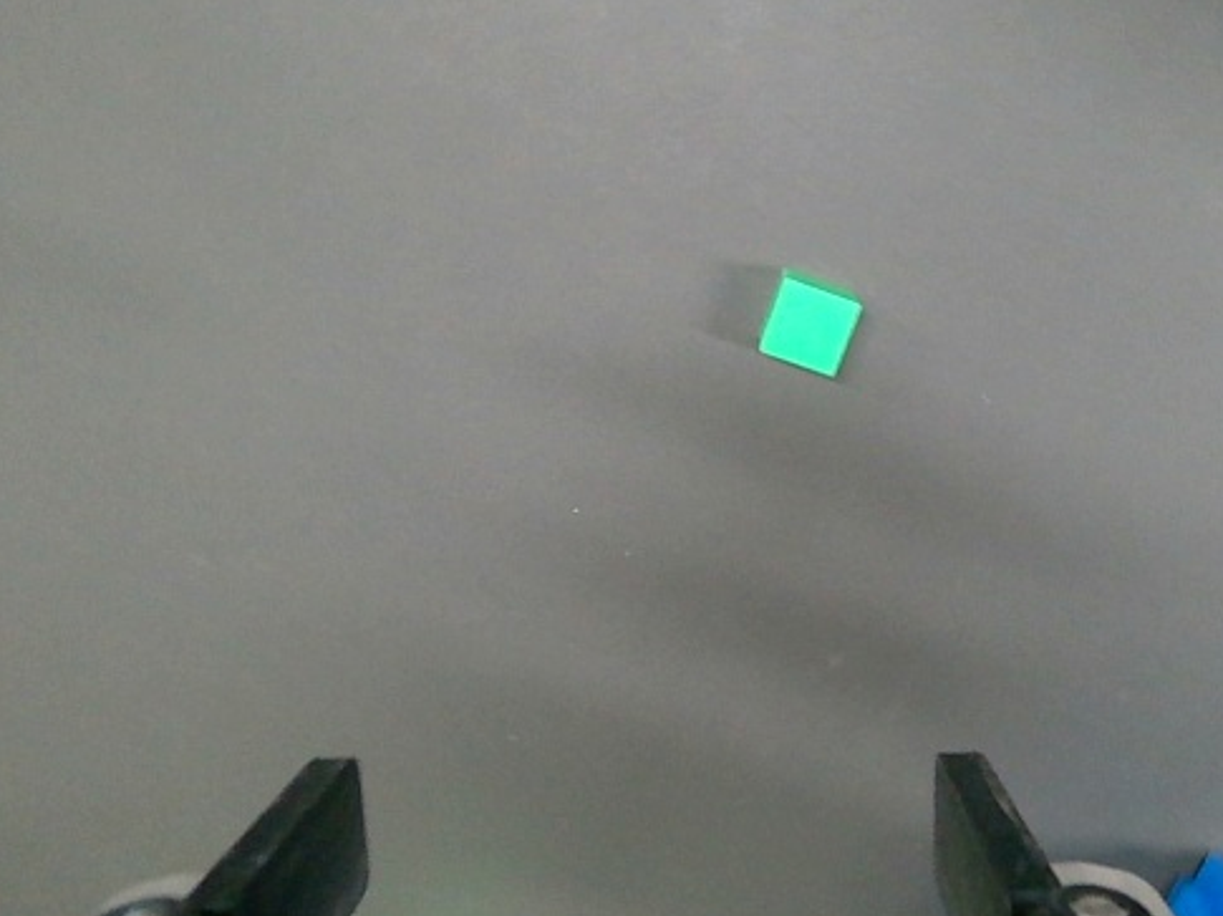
**narrower than 7 centimetres, the green cube? Answer yes or no.**
yes

